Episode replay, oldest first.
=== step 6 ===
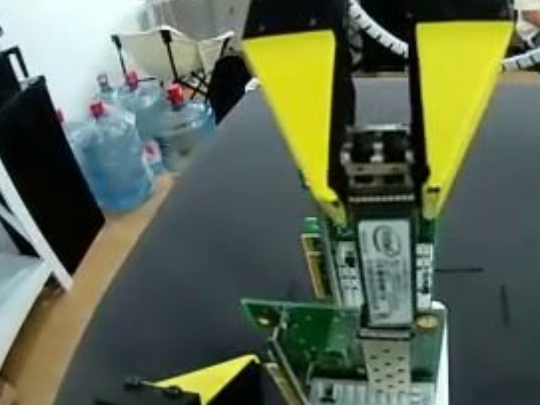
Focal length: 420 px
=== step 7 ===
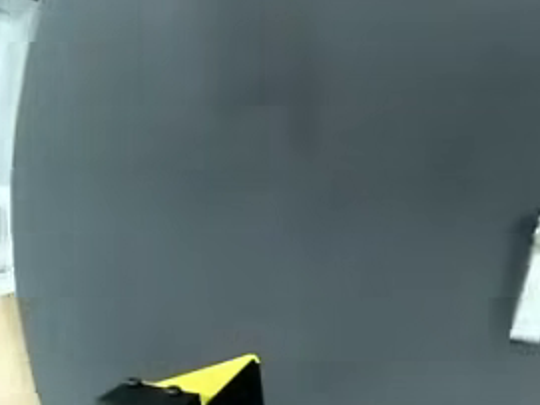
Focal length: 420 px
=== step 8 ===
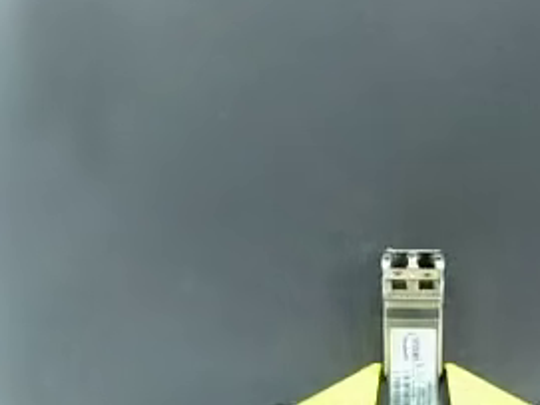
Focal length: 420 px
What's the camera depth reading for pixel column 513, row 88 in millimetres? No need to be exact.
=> The depth is 89 millimeters.
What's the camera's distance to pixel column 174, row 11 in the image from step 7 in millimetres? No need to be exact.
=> The camera is 261 millimeters from pixel column 174, row 11 in the image from step 7.
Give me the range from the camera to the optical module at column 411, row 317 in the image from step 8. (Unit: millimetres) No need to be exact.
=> Maybe 92 millimeters.
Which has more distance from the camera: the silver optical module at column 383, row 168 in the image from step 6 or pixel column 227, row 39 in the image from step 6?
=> The farther one is pixel column 227, row 39 in the image from step 6.
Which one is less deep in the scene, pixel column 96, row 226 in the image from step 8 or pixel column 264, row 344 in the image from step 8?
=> That would be pixel column 264, row 344 in the image from step 8.
